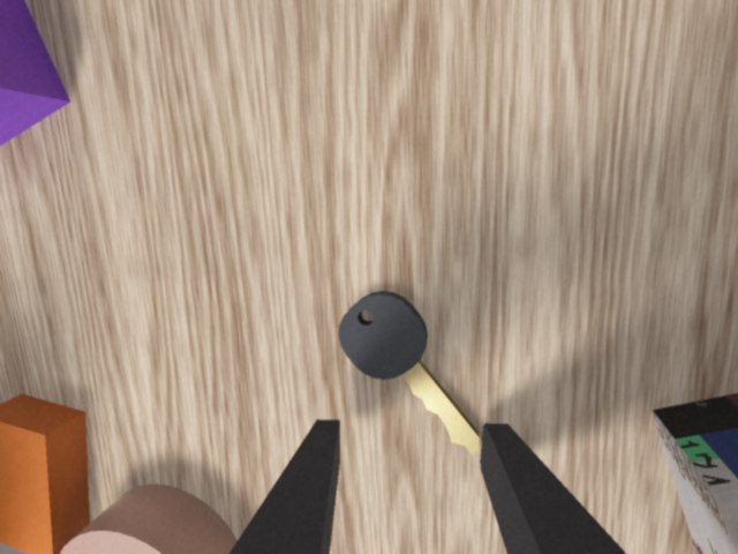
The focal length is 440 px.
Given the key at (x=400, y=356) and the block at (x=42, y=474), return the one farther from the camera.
The block
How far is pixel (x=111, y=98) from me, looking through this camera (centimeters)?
Approx. 11.8 centimeters
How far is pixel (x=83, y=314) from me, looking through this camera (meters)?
Approx. 0.136 meters
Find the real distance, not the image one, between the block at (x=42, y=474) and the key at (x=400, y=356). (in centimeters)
Approx. 11.9 centimeters
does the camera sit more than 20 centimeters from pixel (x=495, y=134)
No
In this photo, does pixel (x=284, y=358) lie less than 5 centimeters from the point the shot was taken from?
No
